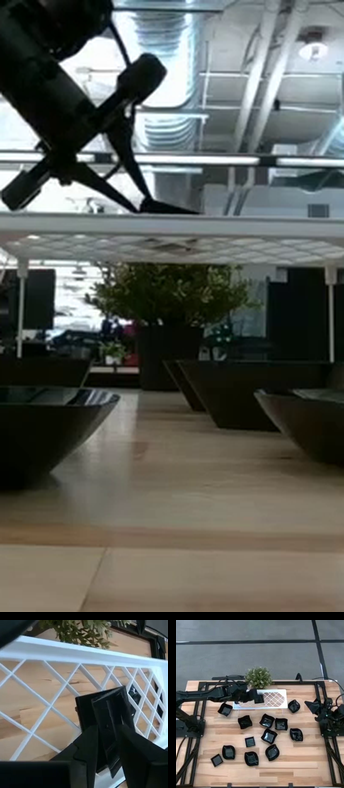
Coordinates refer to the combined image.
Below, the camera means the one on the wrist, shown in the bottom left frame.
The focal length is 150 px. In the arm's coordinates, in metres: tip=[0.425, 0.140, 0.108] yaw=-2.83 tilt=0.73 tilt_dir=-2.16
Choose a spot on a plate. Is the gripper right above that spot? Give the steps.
Plate: pixel (107, 711)
Going straight down, the gripper lands at: (40, 723)
Gap right in the image ≈ 0.015 m
Gap up in the image ≈ 0.016 m
Image right, in the arm's axes = (cos(yaw), sin(yaw)) = (cos(-2.83), sin(-2.83)) = (-0.952, -0.307)
Image up, in the arm's axes = (-sin(yaw), cos(yaw)) = (0.307, -0.952)
Move = gap right × image right + gap up × image up = 0.015 × (-0.952, -0.307) + 0.016 × (0.307, -0.952) = (-0.009, -0.020) m
Goal = tip + move = (0.425, 0.140) + (-0.009, -0.020) = (0.416, 0.120) m
Length of the move = √((-0.009)² + (-0.020)²) = 0.022 m
Lined up (within 0.02 m)? 0.022 ≥ 0.02, so no
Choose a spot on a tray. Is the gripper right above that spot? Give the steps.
Tray: pixel (164, 694)
Going straight down, the gripper lands at: (40, 723)
Gap right in the image ≈ 0.172 m
Gap up in the image ≈ 0.049 m
Image right, in the arm's axes = (cos(yaw), sin(yaw)) = (cos(-2.83), sin(-2.83)) = (-0.952, -0.307)
Image up, in the arm's axes = (-sin(yaw), cos(yaw)) = (0.307, -0.952)
Move = gap right × image right + gap up × image up = 0.172 × (-0.952, -0.307) + 0.049 × (0.307, -0.952) = (-0.149, -0.099) m
Goal = tip + move = (0.425, 0.140) + (-0.149, -0.099) = (0.276, 0.041) m
Length of the move = √((-0.149)² + (-0.099)²) = 0.179 m
Lined up (within 0.02 m)? 0.179 ≥ 0.02, so no
